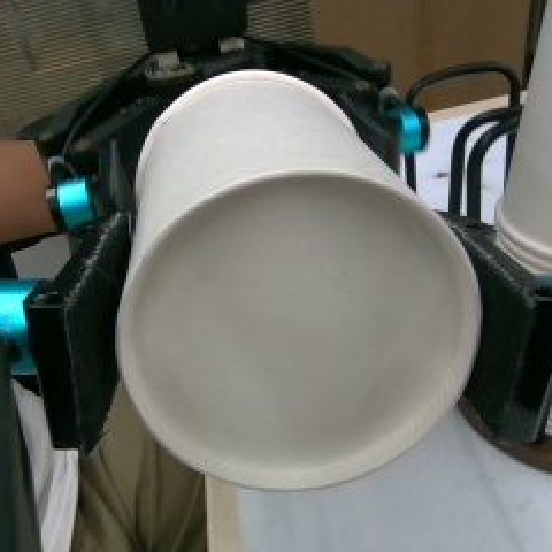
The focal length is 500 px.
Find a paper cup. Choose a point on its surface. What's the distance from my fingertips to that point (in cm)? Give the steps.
Where the fingertips would meet: at (276, 304), depth ≈ 11.2 cm
Paper cup: at (300, 313), depth ≈ 8.3 cm
Ahead = object depth − fingertip depth = 8.3 − 11.2 = -2.9 cm
Right of the fingertips ≈ 0.2 cm
Down from the fingertips ≈ 0.0 cm
Distance = √(ahead² + right² + down²) = √((-2.9)² + 0.2² + 0.0²) = 2.9 cm
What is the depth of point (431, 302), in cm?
8.3
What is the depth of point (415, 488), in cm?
22.5
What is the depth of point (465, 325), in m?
0.083
